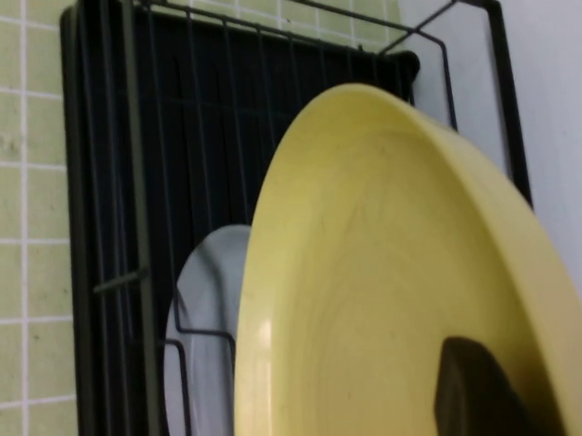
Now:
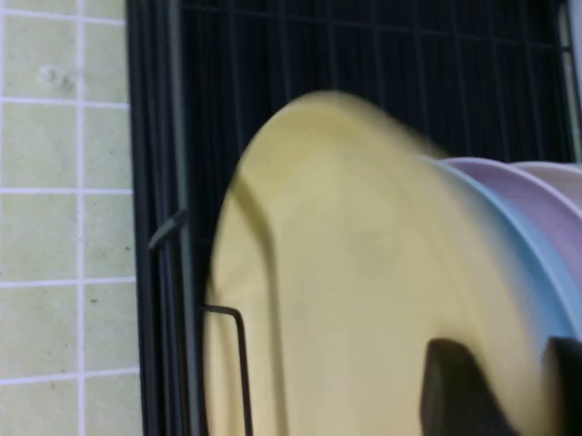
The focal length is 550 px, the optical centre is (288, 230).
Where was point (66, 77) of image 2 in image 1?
[12, 142]
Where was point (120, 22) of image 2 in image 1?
[58, 96]
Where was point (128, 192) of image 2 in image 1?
[66, 241]
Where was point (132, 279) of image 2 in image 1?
[69, 317]
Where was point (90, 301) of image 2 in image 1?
[33, 337]
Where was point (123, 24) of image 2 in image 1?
[60, 98]
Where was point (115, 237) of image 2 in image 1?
[55, 281]
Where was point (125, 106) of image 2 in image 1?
[63, 168]
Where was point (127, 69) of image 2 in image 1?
[65, 136]
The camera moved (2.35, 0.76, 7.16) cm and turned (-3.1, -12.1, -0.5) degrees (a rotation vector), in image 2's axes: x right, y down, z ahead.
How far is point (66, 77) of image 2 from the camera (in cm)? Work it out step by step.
In image 1: (12, 142)
Lens distortion: small
Corrected for the turn = (12, 142) rotated by (3.1, 12.1, 0.5) degrees = (144, 117)
Shift in x = 144 - 66 = 78 px
Pixels from centre = 144 - 288 = -144 px
Depth = (focal length * move right - pixels from centre * move ahead) / shift = (550 * 2.35 - (-144) * 7.16) / 78 = (1292.5 - (-1031.04)) / 78 = 2323.54 / 78 = 29.8 cm
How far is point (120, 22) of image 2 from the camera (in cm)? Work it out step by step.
In image 1: (58, 96)
Lens distortion: small
Corrected for the turn = (58, 96) rotated by (3.1, 12.1, 0.5) degrees = (184, 72)
Shift in x = 184 - 120 = 64 px
Pixels from centre = 184 - 288 = -104 px
Depth = (focal length * move right - pixels from centre * move ahead) / shift = (550 * 2.35 - (-104) * 7.16) / 64 = (1292.5 - (-744.64)) / 64 = 2037.14 / 64 = 31.8 cm
